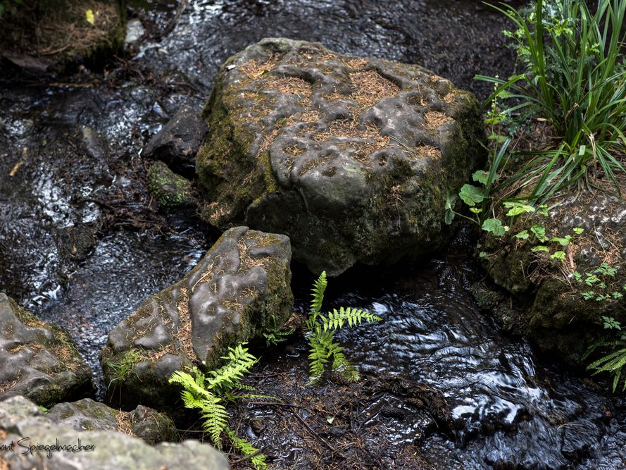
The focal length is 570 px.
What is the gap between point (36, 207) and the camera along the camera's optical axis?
5087 millimetres

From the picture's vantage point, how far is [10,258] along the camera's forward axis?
15.5 ft

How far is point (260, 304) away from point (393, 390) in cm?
113

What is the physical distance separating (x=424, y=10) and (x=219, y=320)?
5.56 m

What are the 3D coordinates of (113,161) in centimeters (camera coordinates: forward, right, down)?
(558, -196, -72)

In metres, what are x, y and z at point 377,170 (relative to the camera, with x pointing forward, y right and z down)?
(4.47, 0.50, -0.50)

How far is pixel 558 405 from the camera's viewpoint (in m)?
4.07

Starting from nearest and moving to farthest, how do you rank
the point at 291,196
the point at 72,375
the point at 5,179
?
the point at 72,375, the point at 291,196, the point at 5,179

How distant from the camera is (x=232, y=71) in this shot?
5489 mm

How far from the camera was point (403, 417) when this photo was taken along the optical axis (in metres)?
3.91

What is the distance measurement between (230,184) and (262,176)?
434mm

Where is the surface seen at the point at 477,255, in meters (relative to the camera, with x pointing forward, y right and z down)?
(4.91, 1.41, 0.18)

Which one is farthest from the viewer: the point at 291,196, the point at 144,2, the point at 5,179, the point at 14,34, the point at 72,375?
the point at 144,2

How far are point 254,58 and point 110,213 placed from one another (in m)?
2.07

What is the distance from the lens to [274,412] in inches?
151

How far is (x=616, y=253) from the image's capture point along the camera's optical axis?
4.20m

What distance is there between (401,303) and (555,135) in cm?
210

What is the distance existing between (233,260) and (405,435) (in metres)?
1.72

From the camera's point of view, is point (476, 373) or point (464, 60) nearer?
point (476, 373)

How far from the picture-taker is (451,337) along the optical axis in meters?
4.42

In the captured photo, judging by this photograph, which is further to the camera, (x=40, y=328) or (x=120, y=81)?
(x=120, y=81)

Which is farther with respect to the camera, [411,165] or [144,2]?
[144,2]

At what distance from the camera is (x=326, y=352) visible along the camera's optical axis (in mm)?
4232
